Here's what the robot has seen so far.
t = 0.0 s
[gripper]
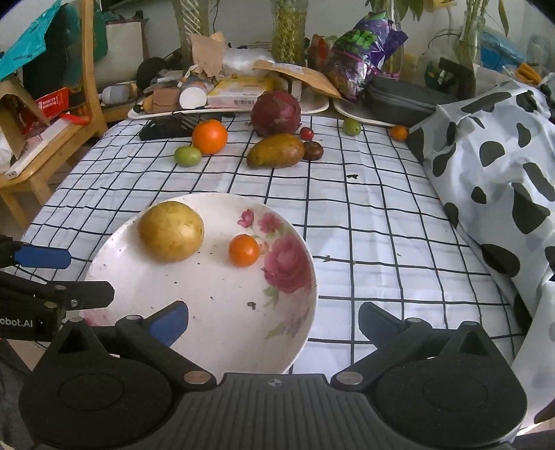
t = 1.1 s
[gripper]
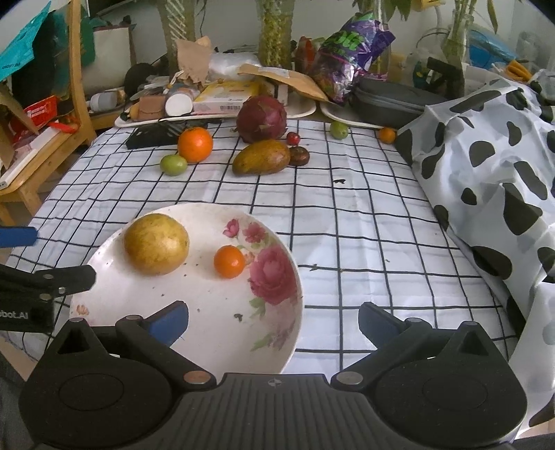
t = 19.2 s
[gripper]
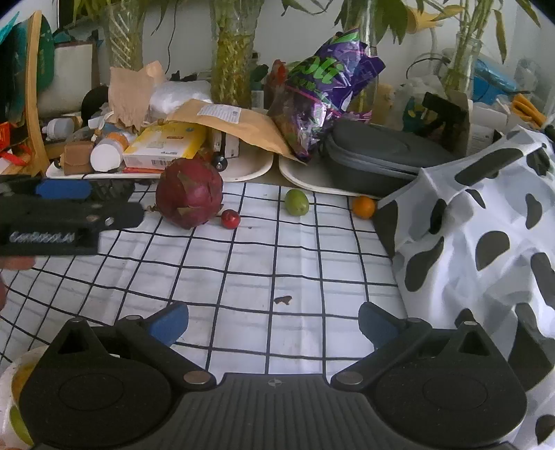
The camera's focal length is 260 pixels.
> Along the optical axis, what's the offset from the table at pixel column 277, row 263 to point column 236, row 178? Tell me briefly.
72mm behind.
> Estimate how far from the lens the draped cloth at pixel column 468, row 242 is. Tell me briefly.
It's 201mm away.
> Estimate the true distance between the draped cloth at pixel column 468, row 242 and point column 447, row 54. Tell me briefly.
About 924mm apart.
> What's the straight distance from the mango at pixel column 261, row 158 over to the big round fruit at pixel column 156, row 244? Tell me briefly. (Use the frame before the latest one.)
Best guess: 171mm.
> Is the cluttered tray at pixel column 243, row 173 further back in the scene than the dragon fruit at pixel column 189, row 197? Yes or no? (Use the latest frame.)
yes
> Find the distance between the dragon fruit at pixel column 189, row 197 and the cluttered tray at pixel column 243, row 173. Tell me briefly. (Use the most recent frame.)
About 128mm, straight-line.
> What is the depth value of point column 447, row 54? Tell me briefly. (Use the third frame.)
Around 607mm.
